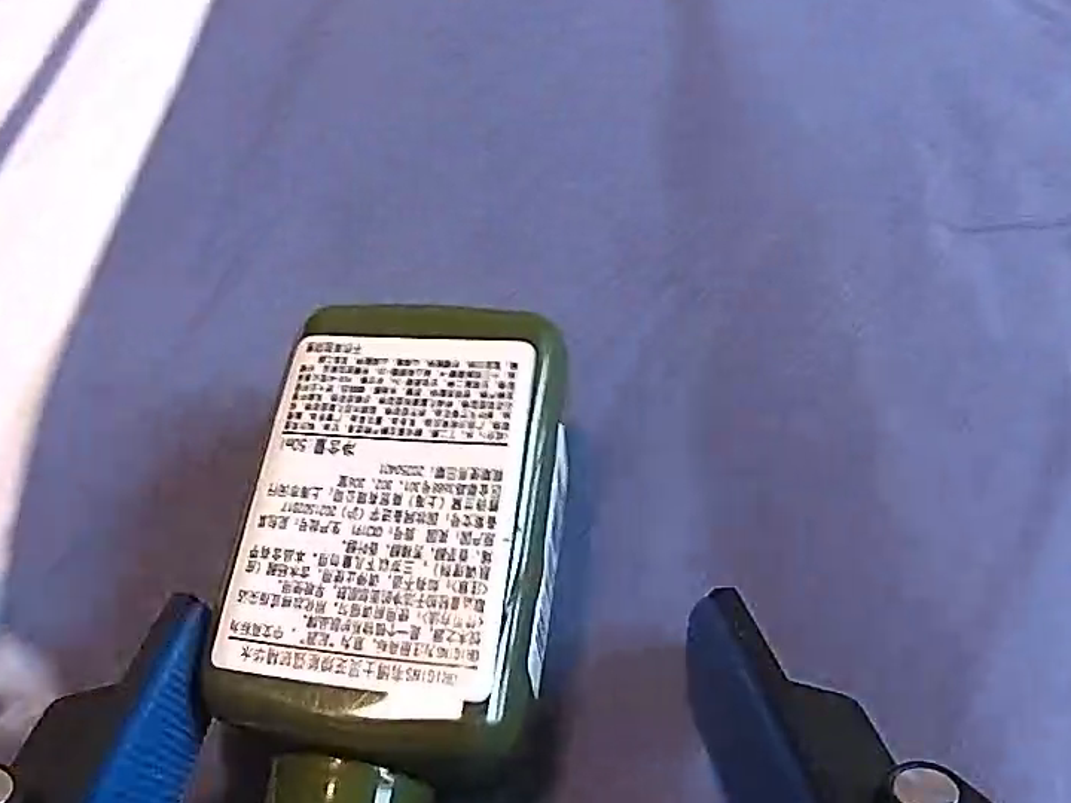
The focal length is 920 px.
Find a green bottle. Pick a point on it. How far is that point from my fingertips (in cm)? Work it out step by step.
Where the fingertips would meet: pixel (452, 640), depth ≈ 12.9 cm
Green bottle: pixel (397, 533), depth ≈ 11.1 cm
Ahead = object depth − fingertip depth = 11.1 − 12.9 = -1.8 cm
Right of the fingertips ≈ -0.7 cm
Down from the fingertips ≈ -1.9 cm
Straight-line distance = √(ahead² + right² + down²) = √((-1.8)² + (-0.7)² + (-1.9)²) = 2.7 cm
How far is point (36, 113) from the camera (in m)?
0.236
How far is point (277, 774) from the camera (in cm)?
10.3
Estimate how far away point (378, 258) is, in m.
0.178
